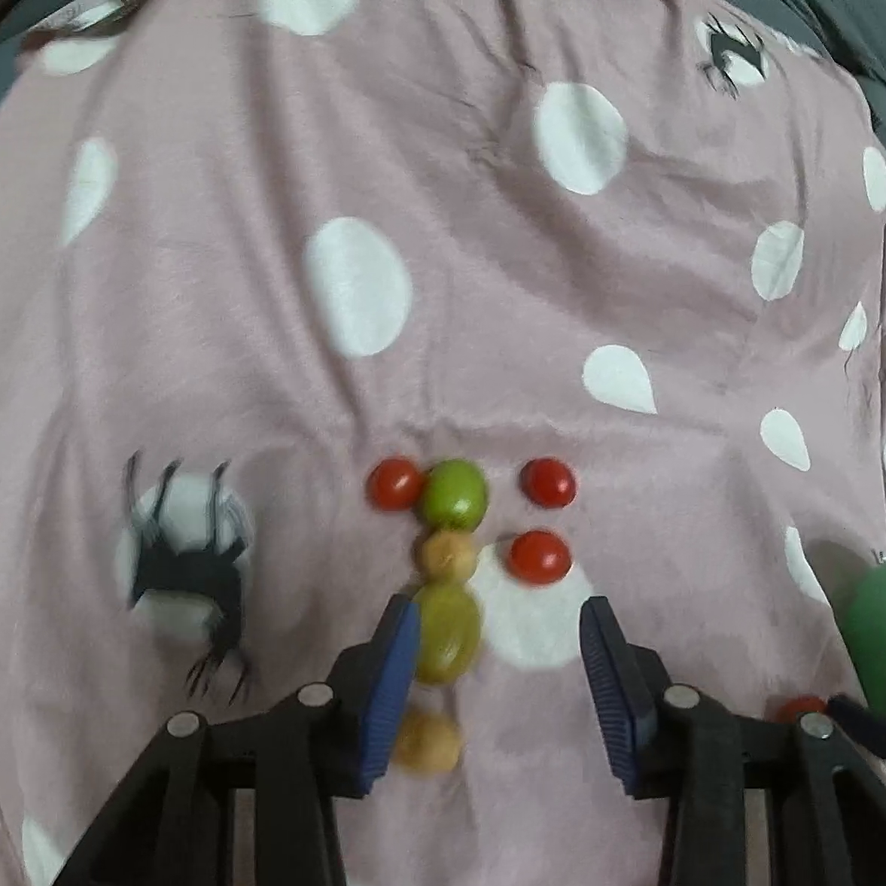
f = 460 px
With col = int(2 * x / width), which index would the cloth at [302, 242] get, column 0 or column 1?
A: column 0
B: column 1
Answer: A: column 0
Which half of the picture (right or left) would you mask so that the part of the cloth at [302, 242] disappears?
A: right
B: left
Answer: B: left
